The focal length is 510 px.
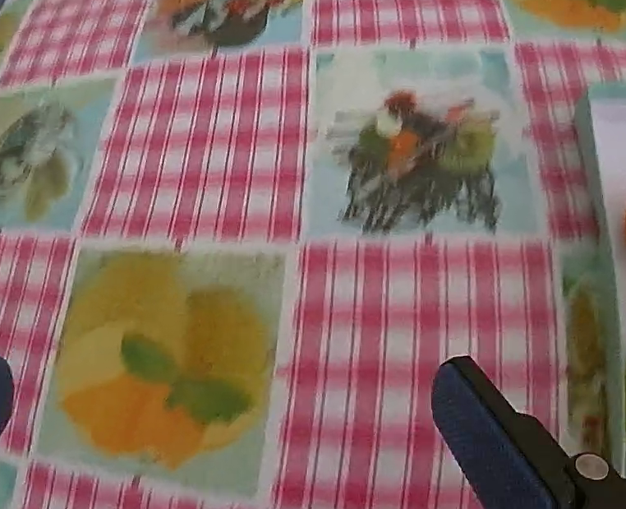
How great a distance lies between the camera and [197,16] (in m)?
0.31

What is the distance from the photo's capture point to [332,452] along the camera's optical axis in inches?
7.93

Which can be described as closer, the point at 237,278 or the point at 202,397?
the point at 202,397

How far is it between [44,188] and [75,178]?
0.02 meters

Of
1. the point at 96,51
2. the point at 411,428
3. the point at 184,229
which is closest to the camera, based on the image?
the point at 411,428

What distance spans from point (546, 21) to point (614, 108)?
0.251ft

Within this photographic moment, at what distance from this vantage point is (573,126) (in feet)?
0.81

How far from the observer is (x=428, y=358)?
0.21 metres

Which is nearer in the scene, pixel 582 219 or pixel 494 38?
pixel 582 219

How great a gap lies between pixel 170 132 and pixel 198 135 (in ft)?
0.06

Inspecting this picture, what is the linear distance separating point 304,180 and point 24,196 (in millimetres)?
173

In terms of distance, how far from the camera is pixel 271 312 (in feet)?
0.75

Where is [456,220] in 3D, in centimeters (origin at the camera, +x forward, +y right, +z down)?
(23.5, 6.9, -1.5)

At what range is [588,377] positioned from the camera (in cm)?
19.9

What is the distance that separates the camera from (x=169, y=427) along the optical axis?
0.21 metres

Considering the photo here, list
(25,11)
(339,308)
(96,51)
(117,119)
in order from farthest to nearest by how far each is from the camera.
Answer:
1. (25,11)
2. (96,51)
3. (117,119)
4. (339,308)

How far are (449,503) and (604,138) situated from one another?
0.20m

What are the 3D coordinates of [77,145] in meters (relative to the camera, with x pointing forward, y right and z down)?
(0.282, -0.144, -0.066)

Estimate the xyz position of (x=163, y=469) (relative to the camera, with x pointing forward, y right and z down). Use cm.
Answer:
(20.4, -6.3, 9.8)

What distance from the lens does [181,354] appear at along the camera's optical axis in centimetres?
22.5

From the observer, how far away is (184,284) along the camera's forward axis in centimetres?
23.9

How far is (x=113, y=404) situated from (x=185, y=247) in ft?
0.28
